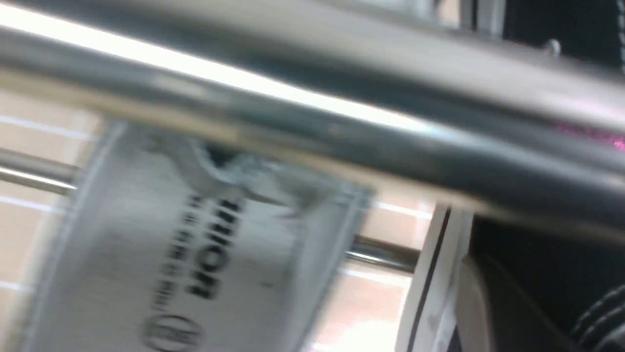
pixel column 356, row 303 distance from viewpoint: 24 cm
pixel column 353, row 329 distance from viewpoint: 23 cm
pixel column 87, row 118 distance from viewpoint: 24 cm
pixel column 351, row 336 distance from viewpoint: 23 cm
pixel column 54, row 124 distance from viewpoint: 24 cm
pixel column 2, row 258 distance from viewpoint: 23 cm
